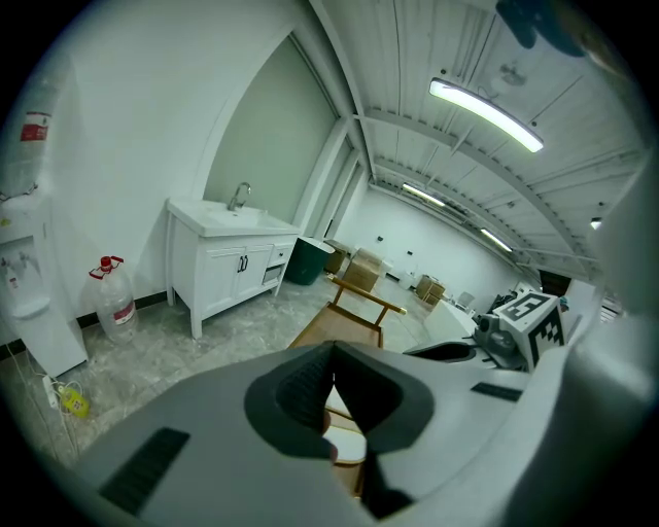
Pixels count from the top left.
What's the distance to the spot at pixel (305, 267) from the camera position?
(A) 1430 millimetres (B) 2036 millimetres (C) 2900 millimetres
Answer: B
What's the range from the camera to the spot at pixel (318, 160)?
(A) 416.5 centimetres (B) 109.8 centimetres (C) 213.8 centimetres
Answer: C
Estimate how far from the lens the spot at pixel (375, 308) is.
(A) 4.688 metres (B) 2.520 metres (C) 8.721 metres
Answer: B
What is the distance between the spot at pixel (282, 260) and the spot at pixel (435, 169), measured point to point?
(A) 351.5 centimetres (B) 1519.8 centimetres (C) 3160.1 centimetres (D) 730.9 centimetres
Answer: A
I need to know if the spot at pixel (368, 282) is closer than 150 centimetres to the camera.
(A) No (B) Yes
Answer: A
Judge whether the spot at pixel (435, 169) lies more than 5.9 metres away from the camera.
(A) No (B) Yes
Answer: A
